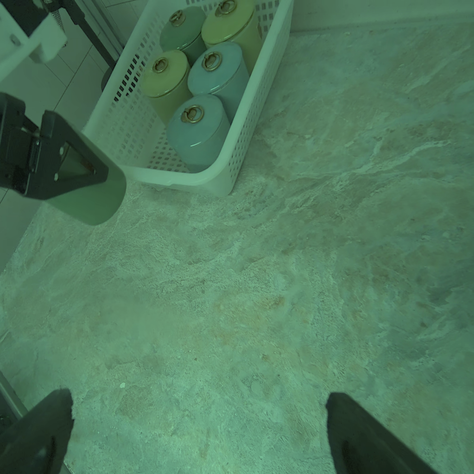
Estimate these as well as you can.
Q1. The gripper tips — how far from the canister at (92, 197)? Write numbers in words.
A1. Twenty-six centimetres.

